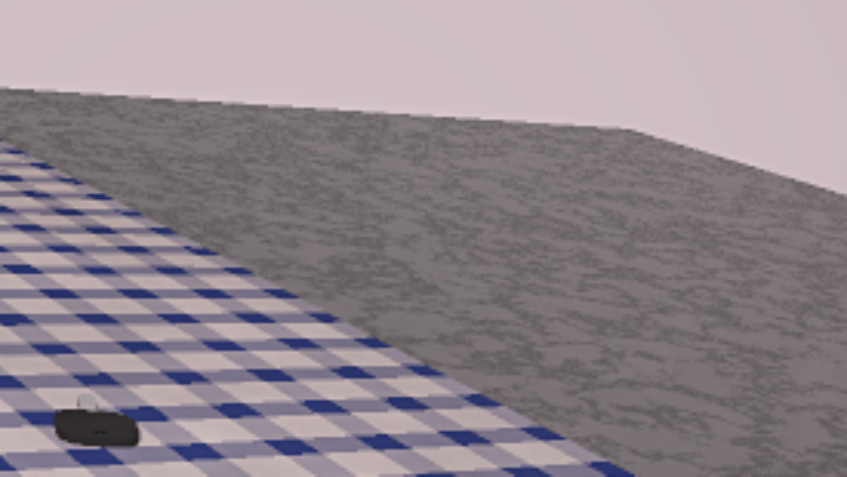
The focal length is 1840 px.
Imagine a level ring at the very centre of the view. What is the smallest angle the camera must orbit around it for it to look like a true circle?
Approximately 79°.
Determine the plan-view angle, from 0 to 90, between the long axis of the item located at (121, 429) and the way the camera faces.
Approximately 19°.
